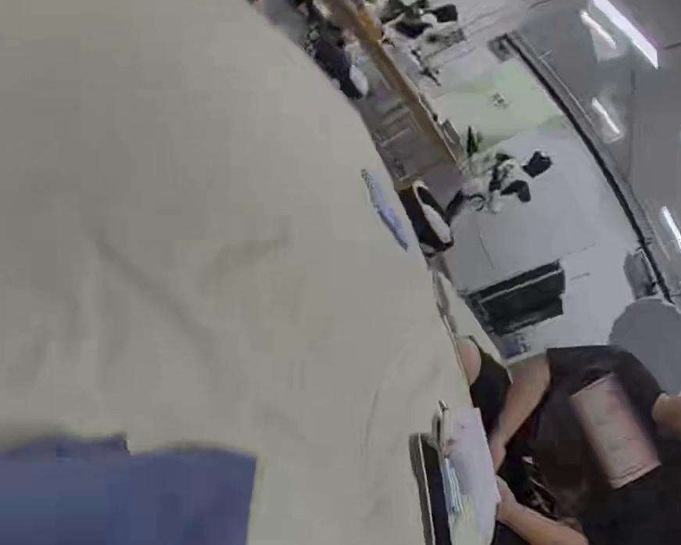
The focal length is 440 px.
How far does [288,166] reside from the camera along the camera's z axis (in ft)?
1.719

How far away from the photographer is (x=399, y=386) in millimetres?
527

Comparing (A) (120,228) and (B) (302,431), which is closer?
(A) (120,228)

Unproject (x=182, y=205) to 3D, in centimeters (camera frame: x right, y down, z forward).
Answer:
(-10.6, -5.0, 29.6)

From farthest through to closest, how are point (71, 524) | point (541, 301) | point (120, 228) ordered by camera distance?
point (541, 301) > point (120, 228) > point (71, 524)

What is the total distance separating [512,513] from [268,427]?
909 mm

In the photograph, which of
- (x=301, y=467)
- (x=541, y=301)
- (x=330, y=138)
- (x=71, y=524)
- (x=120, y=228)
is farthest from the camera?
(x=541, y=301)

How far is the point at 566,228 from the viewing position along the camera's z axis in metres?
4.599

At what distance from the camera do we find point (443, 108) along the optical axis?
17.380ft

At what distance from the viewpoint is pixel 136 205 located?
25.2cm

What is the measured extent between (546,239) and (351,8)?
386.0 cm

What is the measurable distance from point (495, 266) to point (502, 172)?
4.210ft

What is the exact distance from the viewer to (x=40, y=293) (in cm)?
16.5

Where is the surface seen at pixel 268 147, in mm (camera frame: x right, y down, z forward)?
(-76, -145, 501)

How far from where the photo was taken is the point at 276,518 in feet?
0.767

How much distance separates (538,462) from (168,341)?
3.535 feet

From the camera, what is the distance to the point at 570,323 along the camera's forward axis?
7691mm

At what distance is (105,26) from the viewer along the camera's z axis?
0.332 meters

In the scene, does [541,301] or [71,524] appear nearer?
[71,524]

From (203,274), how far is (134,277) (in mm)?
61

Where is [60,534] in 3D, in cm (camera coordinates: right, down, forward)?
(-9.6, 8.9, 11.3)

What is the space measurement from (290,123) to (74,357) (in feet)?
1.729

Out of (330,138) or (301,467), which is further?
(330,138)
